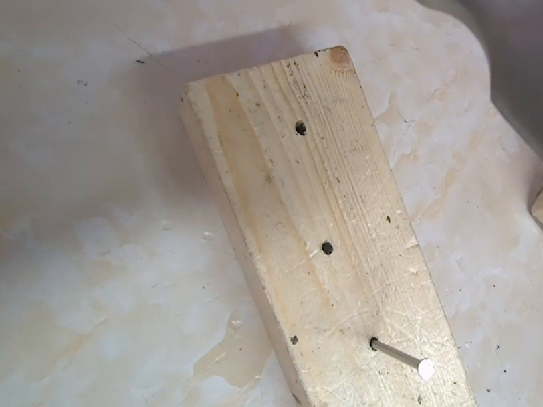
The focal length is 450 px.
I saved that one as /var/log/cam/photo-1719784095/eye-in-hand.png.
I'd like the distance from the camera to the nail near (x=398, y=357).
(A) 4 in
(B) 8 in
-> B
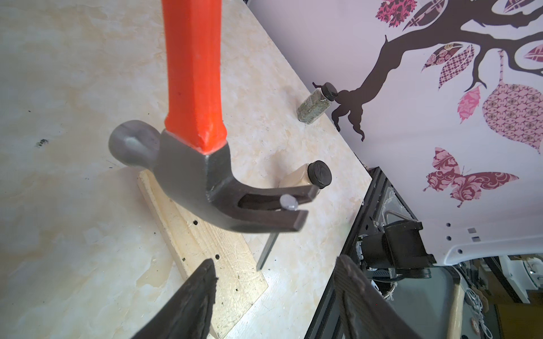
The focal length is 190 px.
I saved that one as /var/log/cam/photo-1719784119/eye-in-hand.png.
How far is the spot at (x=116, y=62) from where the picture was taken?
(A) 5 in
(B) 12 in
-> B
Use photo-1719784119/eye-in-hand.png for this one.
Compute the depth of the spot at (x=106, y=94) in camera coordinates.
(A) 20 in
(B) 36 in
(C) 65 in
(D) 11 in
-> D
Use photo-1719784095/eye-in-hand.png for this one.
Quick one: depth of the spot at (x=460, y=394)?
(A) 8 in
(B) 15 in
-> A
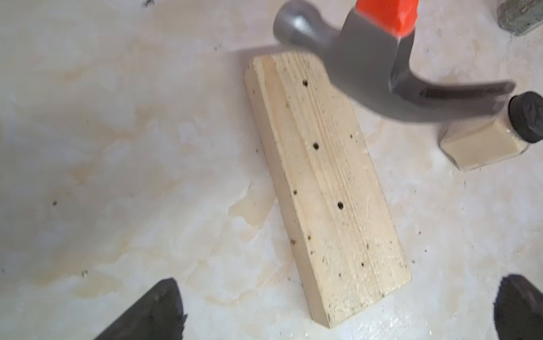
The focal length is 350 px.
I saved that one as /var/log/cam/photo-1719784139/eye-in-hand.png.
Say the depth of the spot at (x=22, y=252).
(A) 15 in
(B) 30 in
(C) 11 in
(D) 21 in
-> C
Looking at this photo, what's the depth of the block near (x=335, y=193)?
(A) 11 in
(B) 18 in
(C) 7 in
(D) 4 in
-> A
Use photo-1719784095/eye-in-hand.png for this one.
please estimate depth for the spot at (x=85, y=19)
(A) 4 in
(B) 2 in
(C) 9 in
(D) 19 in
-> C
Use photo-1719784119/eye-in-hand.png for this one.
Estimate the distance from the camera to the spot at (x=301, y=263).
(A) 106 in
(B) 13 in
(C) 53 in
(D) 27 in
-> B
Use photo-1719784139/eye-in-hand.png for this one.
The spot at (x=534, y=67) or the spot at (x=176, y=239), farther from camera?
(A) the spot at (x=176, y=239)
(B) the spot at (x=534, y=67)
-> B
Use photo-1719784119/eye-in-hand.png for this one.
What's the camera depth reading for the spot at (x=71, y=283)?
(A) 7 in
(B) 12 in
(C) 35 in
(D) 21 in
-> A
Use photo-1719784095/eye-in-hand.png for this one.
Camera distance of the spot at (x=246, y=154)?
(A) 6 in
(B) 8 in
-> B
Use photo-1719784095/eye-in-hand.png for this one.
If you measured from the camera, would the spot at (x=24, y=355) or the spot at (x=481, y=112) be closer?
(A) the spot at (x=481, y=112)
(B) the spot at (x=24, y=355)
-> B
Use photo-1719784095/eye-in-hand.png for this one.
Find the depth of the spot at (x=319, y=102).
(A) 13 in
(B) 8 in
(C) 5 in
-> B
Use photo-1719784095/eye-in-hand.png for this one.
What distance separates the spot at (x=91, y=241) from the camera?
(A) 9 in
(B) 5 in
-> A
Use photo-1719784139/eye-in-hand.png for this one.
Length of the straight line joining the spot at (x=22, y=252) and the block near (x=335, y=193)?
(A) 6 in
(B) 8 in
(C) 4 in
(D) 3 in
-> B
